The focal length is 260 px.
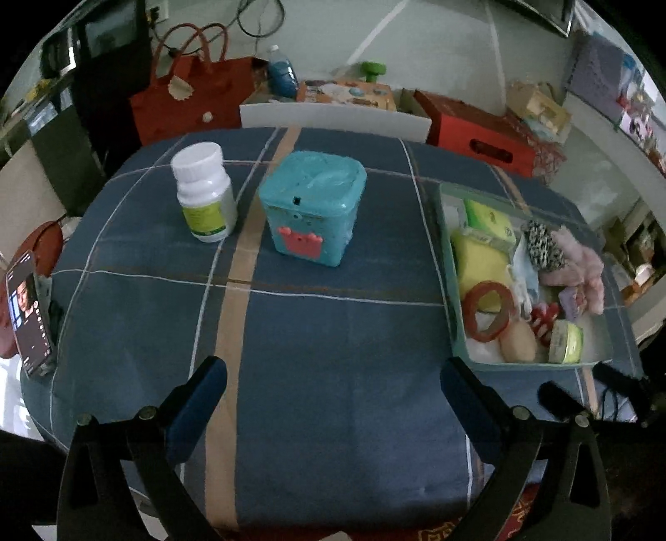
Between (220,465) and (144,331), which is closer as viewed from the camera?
(220,465)

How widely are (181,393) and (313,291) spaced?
6.81 inches

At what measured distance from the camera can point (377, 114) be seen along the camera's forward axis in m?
0.435

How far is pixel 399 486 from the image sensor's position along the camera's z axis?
15.0 cm

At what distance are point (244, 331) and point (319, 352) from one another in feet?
0.221

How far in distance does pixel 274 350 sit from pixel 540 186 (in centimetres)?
67.3

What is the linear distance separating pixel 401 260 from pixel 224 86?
0.499 metres

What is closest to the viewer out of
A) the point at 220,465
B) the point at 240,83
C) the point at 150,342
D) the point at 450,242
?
the point at 220,465

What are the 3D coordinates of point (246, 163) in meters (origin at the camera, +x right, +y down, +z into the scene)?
(-0.131, -0.188, 0.343)

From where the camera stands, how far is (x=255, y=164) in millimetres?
343

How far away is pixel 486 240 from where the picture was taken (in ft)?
0.769

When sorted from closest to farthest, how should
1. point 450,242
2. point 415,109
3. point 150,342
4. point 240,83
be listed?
point 150,342 → point 450,242 → point 240,83 → point 415,109

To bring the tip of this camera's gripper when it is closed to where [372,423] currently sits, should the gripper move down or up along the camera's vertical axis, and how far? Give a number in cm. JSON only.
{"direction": "down", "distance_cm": 7.3}

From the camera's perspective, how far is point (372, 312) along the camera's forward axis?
0.761 ft

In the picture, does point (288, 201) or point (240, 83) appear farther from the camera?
point (240, 83)

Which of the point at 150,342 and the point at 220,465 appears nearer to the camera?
the point at 220,465

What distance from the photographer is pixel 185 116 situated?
0.420 meters

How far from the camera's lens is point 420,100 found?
1.868 ft

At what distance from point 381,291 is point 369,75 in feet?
2.263

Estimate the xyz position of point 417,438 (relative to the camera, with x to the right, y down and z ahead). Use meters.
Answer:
(0.069, 0.123, 0.173)

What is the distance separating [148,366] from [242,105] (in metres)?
0.511

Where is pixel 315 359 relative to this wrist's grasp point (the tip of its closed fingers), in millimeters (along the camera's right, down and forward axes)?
(-13, 25, 75)

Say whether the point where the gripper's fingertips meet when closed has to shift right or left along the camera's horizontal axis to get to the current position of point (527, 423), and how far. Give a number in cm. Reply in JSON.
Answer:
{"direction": "right", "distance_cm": 6.2}

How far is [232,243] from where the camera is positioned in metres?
0.263

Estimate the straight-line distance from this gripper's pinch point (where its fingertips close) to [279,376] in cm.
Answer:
8.6

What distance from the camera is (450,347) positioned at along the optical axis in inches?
8.56

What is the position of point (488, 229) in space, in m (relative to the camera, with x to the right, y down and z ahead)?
(0.162, -0.060, 0.226)
